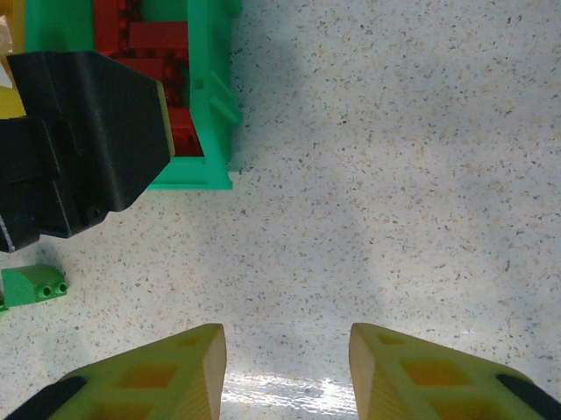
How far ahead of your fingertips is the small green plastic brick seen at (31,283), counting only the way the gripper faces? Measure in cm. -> Around 14.7cm forward.
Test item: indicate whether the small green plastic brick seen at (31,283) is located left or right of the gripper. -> Pretty sure it's left.
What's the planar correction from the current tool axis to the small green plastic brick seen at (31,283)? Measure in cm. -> Move 20.0cm left and 9.7cm down.
